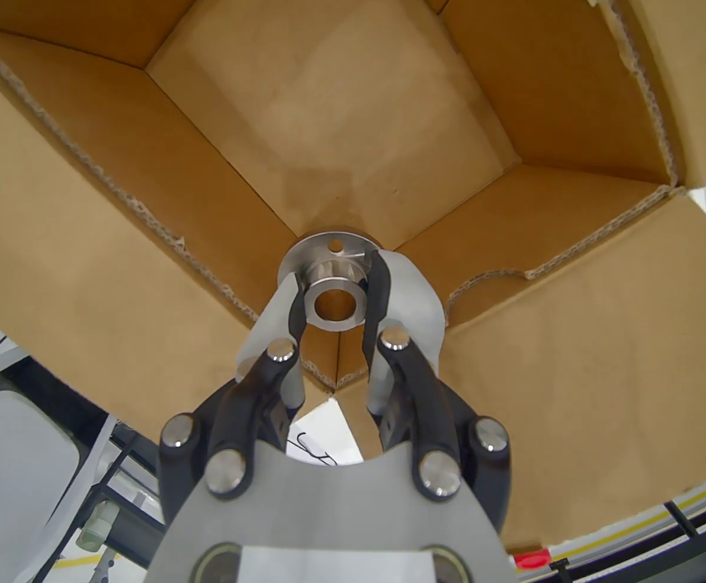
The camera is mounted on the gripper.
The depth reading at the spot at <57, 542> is 12in.
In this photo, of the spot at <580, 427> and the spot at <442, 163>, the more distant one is the spot at <442, 163>.
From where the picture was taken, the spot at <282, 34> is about 8in away.
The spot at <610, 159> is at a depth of 6in.
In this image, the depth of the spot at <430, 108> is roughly 9in.
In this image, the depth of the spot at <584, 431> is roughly 6in.
